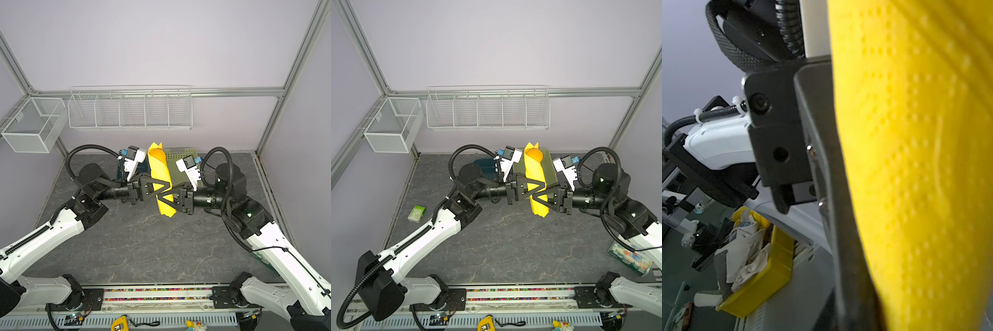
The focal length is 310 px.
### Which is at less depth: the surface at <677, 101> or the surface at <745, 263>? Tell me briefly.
That would be the surface at <677, 101>.

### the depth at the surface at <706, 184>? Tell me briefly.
Somewhere near 17.4 inches.

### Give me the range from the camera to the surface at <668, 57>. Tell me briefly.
Close to 27.7 inches.

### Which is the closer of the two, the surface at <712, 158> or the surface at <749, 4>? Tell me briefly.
The surface at <749, 4> sits closer.

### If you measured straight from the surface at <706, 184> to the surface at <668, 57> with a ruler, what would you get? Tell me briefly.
15.6 inches

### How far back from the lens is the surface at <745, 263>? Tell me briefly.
It's about 35.3 inches away.

